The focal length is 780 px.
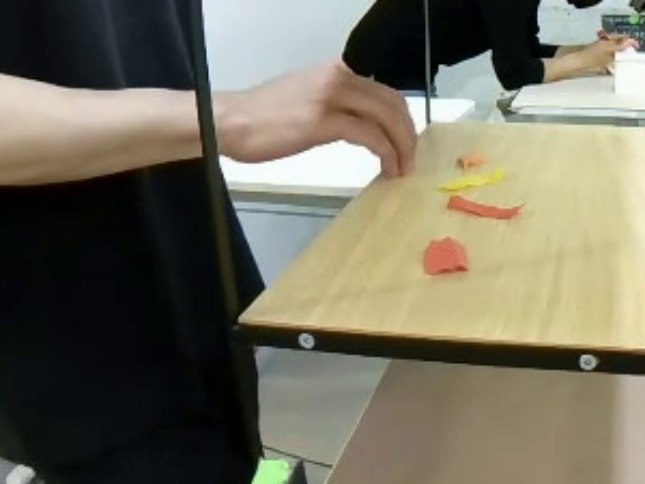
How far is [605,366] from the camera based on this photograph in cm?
31.0

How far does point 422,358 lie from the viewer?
33.9 cm

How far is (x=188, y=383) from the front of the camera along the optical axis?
24.05 inches

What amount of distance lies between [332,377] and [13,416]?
1.71 metres

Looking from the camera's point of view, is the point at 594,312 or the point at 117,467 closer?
the point at 594,312

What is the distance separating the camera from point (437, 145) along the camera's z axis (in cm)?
61.4

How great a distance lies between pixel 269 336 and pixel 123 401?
10.30 inches

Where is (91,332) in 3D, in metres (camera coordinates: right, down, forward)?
(-0.169, 0.065, 0.548)

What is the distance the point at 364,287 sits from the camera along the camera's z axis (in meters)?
0.39

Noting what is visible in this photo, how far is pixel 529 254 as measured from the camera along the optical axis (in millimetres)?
402

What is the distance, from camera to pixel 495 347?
1.066ft

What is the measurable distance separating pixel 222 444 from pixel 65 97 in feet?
1.10

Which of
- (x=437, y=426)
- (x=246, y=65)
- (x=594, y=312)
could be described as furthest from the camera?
(x=246, y=65)

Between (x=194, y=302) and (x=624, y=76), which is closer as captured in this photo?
(x=194, y=302)

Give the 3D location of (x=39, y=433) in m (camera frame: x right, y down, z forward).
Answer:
(-0.217, 0.142, 0.554)

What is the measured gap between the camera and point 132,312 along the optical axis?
1.861ft

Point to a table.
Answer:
[600, 100]

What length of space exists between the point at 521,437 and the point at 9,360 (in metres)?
0.36
